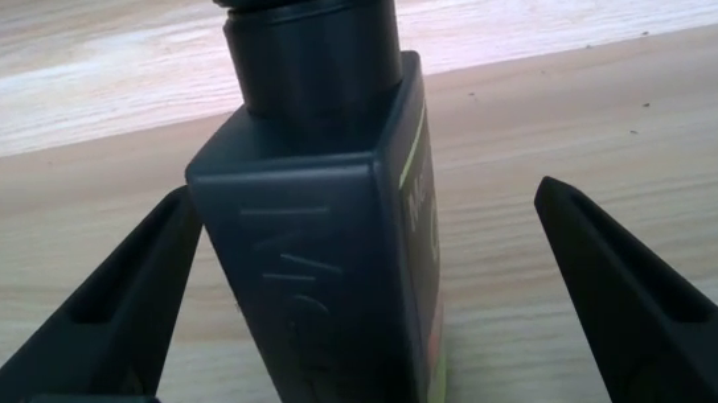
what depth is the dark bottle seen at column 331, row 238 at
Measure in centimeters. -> 6.7 cm
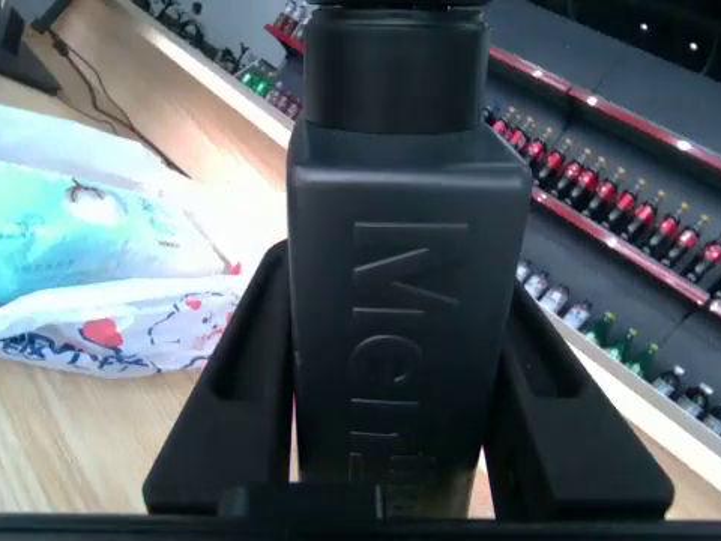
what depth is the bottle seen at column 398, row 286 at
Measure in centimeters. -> 7.4 cm
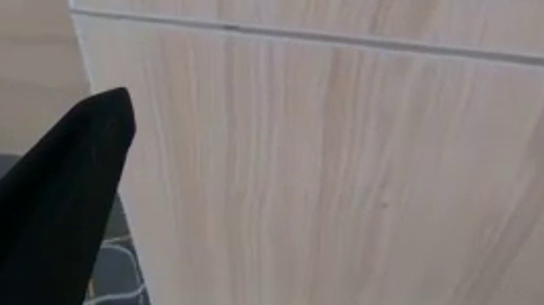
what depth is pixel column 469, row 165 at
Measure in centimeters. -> 46.7 cm
